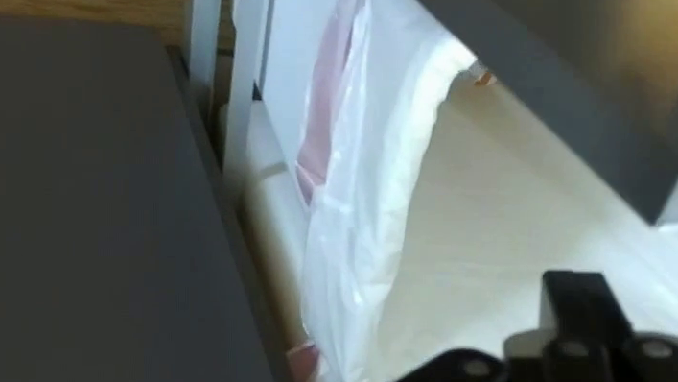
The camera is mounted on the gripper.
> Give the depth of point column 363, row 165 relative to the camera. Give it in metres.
0.379 metres
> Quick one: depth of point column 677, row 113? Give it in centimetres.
17.5 centimetres
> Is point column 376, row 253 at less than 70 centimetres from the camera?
Yes
